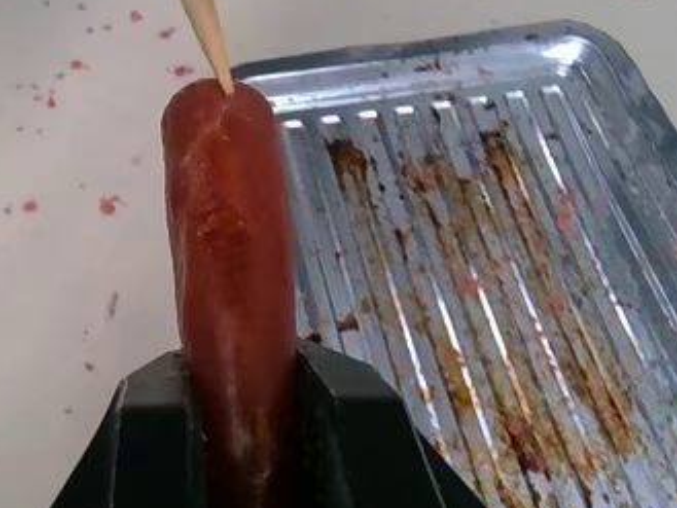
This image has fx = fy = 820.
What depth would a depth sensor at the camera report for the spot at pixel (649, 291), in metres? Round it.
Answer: 0.25 meters
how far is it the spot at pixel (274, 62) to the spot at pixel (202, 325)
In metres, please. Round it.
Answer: 0.20 meters
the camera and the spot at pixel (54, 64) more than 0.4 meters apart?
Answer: no
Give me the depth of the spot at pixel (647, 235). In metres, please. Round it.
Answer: 0.26 meters
